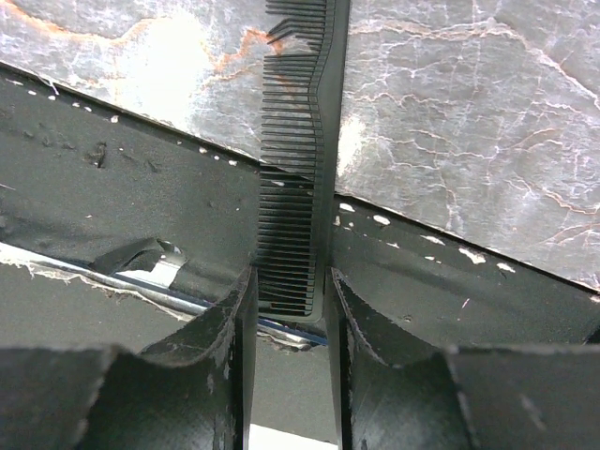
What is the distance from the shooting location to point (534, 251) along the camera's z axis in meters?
0.153

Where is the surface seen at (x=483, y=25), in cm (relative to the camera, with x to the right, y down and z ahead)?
(6.4, -6.9, 12.6)

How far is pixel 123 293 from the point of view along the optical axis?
147 mm

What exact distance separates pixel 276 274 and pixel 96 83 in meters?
0.095

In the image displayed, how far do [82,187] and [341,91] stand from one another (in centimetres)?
10.2

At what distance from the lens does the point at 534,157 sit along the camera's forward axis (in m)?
0.141

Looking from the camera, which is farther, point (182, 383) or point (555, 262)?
point (555, 262)

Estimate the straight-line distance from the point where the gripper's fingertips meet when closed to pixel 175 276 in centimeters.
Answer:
4.8

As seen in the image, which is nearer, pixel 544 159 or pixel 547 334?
pixel 544 159

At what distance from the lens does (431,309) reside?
0.159 m

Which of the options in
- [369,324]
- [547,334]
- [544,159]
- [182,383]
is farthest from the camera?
[547,334]

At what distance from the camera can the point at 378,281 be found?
0.154 m

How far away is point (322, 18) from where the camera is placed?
12.3 cm

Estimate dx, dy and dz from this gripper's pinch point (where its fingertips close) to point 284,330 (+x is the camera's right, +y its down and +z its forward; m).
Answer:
(-0.004, 0.024, 0.008)

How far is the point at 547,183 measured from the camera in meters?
0.144

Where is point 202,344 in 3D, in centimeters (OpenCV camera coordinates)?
(-2.0, 2.5, 7.7)

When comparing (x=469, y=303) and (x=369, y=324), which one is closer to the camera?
(x=369, y=324)

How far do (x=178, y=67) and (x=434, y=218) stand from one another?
111 millimetres

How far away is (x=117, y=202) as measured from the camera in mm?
139

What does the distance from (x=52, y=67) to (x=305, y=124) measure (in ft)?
0.292

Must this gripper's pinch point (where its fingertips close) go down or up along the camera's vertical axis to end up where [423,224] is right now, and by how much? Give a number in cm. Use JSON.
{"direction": "up", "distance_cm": 2.1}

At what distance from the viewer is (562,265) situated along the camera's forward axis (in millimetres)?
156

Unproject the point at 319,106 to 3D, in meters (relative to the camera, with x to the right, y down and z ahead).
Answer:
(0.007, -0.043, 0.131)

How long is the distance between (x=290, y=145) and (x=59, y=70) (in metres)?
0.083

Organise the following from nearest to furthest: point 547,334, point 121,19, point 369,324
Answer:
1. point 369,324
2. point 121,19
3. point 547,334

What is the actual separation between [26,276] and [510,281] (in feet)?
0.652

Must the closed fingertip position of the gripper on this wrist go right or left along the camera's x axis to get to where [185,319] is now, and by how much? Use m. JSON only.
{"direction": "left", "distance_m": 0.045}
